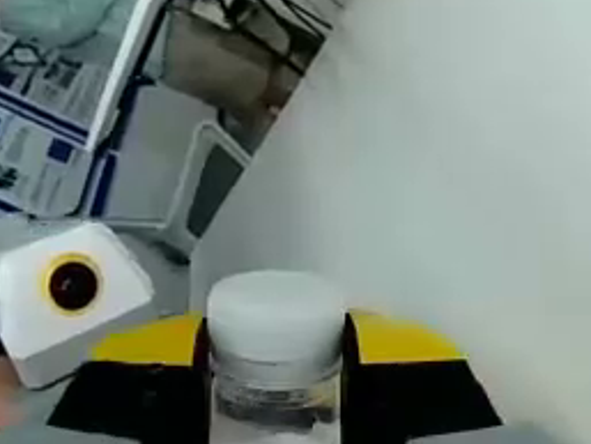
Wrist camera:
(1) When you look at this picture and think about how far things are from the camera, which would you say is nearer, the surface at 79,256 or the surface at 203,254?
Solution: Closer: the surface at 79,256
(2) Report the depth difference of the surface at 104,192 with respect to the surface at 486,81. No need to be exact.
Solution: 78 inches farther.
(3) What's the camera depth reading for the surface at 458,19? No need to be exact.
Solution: 9 inches from the camera.
